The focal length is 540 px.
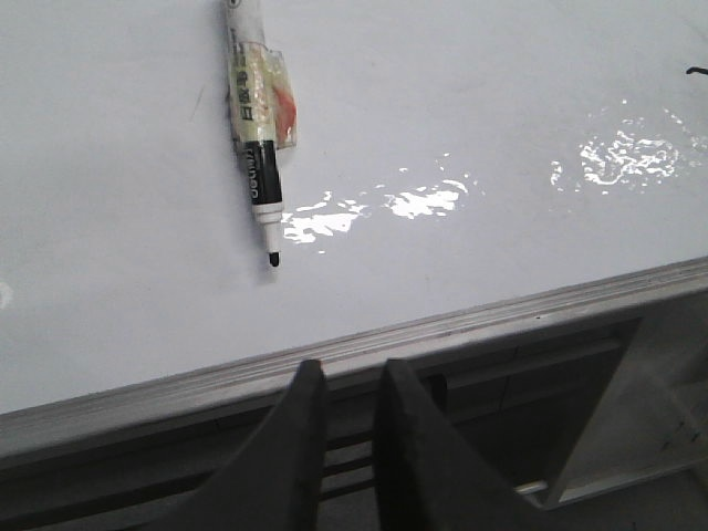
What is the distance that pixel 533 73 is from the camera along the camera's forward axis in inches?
11.32

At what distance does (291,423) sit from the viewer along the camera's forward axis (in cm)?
8.5

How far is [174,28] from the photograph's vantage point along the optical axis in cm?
25.2

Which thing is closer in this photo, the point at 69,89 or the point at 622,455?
the point at 69,89

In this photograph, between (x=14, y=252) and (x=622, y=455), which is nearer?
(x=14, y=252)

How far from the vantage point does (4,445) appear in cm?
24.6

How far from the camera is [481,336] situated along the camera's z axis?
288 mm

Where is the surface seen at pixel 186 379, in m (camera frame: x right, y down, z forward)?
(-0.081, 0.066, 0.264)

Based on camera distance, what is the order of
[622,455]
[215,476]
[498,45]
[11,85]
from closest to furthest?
[215,476], [11,85], [498,45], [622,455]

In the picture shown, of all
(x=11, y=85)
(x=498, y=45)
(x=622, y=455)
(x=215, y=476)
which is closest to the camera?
(x=215, y=476)

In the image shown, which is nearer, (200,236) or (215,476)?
(215,476)

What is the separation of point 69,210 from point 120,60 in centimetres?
7.2

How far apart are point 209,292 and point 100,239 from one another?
55mm

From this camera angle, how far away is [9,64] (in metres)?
0.240

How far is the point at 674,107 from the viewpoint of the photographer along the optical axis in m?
0.304

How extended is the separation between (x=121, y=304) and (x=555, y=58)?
25.1 centimetres

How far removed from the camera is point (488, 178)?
287 mm

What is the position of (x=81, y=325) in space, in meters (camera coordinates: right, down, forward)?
(-0.126, 0.038, 0.254)

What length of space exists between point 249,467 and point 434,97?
23.6cm

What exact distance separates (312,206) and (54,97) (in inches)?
4.89

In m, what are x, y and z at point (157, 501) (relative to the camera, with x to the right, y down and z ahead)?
(-0.132, 0.174, 0.370)

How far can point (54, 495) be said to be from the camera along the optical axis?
0.350 meters

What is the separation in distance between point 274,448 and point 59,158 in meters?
0.219
